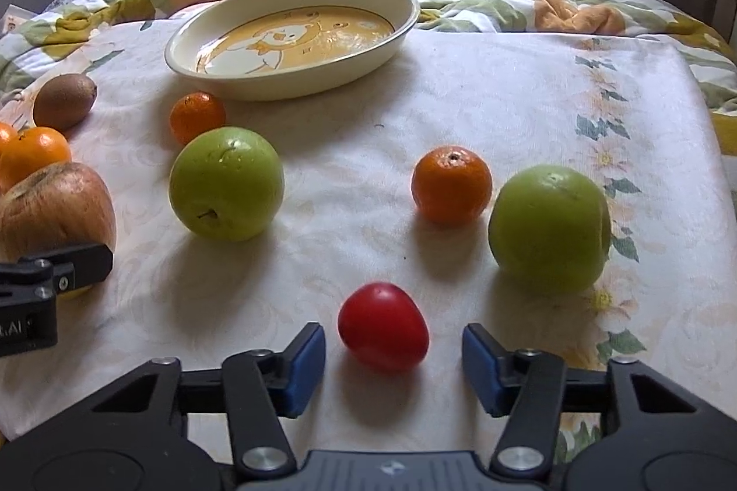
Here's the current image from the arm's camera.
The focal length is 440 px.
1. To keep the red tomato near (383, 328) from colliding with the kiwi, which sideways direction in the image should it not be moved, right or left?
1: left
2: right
1
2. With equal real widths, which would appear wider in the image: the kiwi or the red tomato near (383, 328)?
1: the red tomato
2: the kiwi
1
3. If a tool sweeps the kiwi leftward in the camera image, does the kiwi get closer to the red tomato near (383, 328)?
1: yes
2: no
2
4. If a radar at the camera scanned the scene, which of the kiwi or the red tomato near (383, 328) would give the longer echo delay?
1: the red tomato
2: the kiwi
2
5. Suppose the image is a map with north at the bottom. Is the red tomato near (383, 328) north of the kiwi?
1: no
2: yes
2
